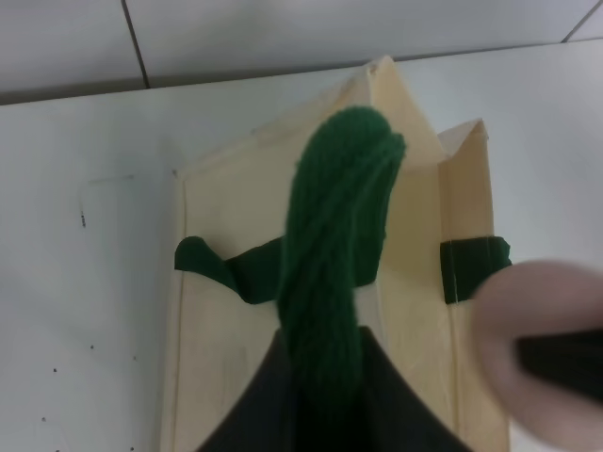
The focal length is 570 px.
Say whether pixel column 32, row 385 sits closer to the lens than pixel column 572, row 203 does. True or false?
true
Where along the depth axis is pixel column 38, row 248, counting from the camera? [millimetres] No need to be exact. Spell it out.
four hundred sixty-four millimetres
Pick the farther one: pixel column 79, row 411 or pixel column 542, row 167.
pixel column 542, row 167
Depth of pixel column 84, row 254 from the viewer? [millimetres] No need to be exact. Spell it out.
four hundred sixty-six millimetres
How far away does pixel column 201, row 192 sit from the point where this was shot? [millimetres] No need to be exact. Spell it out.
four hundred forty-nine millimetres
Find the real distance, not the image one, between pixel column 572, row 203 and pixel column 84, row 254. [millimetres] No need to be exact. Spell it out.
four hundred twenty-four millimetres
